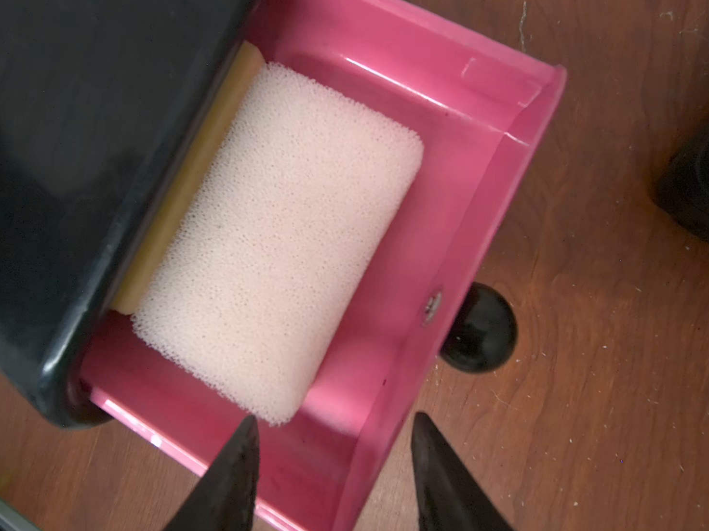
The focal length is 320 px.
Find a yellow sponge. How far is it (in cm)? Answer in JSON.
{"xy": [248, 60], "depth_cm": 12.2}
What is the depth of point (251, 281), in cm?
12.5
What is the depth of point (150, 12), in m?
0.11
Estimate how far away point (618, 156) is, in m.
0.23
